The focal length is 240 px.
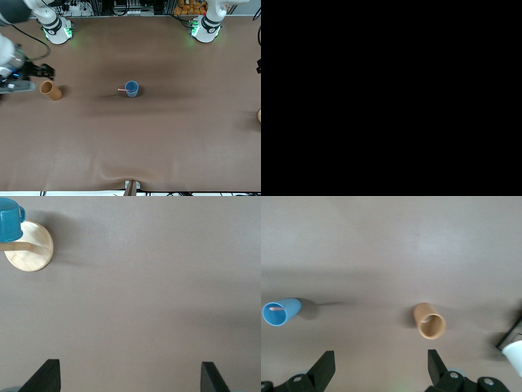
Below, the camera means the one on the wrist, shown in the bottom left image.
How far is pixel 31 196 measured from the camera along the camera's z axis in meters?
0.62

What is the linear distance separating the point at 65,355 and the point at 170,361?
29.3 cm

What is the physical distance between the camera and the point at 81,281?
0.65 meters

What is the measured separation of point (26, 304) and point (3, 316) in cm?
8.1

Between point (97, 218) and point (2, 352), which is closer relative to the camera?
point (97, 218)

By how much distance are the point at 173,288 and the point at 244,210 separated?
0.856 feet

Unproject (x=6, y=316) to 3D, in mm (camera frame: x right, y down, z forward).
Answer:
(-343, 63, 691)

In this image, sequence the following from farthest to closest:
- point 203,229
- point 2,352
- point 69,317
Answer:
point 2,352 → point 69,317 → point 203,229

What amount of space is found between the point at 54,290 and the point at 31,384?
557 mm

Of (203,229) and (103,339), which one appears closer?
(203,229)

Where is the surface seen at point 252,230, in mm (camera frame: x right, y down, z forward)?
(304, -157, 570)

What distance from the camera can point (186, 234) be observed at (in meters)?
0.59

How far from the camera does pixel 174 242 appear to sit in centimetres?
59.8

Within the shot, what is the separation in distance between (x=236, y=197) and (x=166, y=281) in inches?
10.50

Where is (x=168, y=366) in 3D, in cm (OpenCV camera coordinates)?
(10.7, 19.9, 66.4)

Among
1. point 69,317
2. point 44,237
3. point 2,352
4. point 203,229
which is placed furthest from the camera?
point 2,352

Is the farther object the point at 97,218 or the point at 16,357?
the point at 16,357

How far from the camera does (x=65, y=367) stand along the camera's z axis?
70.1 cm

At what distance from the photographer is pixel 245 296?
0.60 metres

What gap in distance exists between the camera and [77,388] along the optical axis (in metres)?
0.71

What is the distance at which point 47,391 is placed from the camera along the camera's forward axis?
0.458ft

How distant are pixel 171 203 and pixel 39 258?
366 millimetres

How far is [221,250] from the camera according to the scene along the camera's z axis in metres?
0.59
